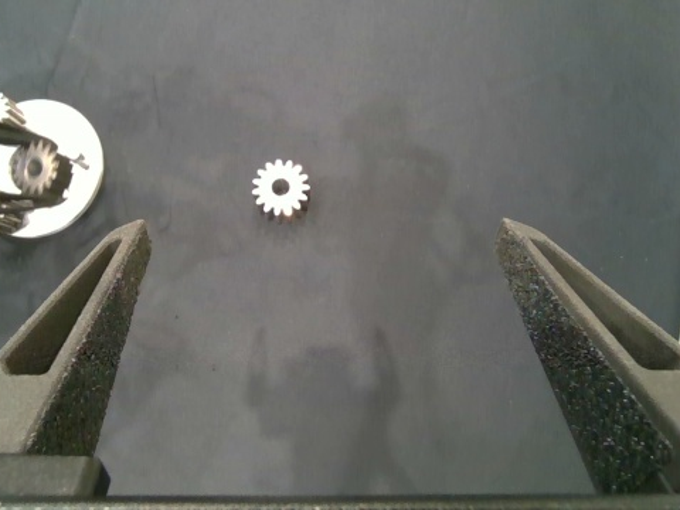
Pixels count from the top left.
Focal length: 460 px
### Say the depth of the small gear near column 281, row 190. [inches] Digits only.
16.6

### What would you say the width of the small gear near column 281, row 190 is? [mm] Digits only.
49

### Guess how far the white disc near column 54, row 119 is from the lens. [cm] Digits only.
44.9

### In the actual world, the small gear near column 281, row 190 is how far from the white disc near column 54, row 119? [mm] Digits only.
236

